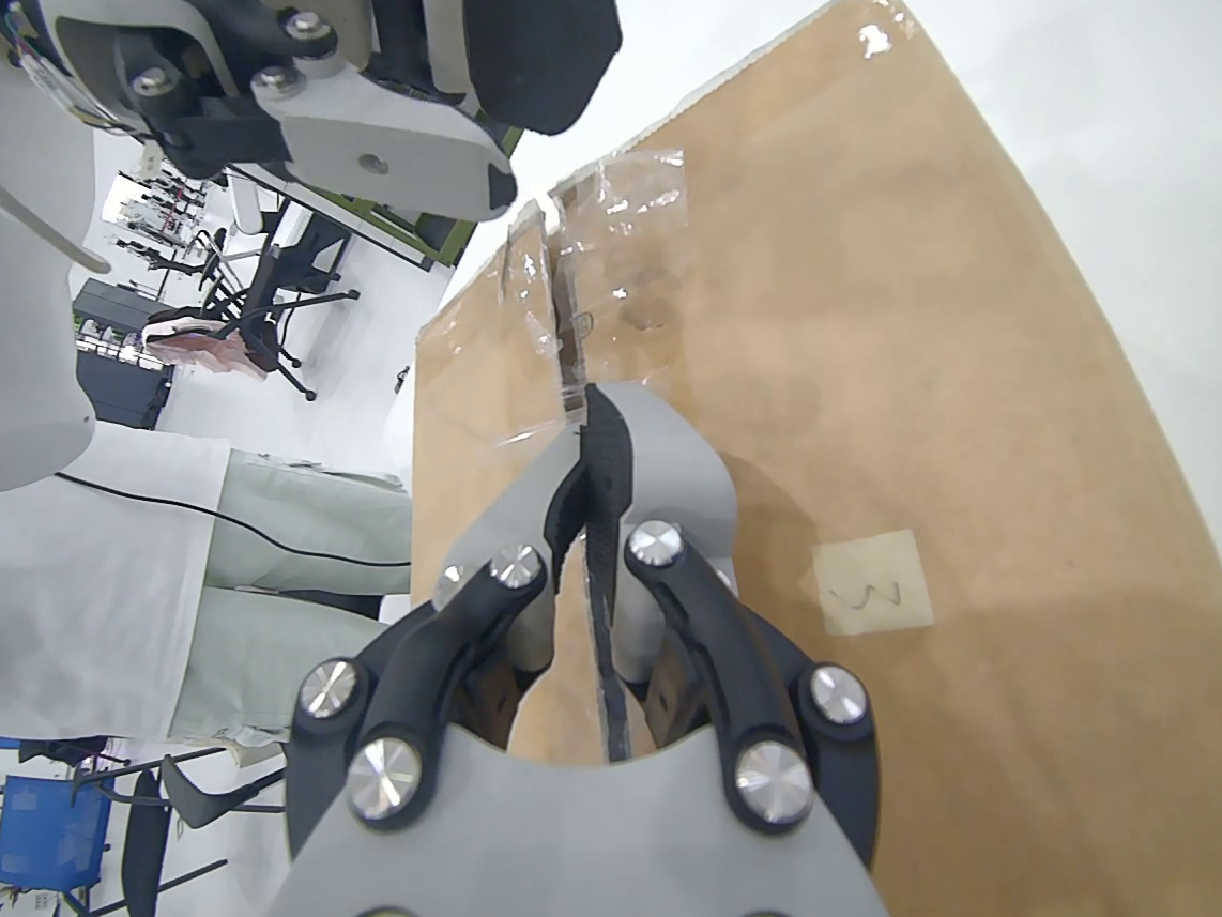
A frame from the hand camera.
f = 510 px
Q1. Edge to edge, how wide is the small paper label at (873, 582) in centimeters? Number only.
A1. 2.1

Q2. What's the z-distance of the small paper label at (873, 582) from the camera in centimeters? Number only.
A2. 10.0

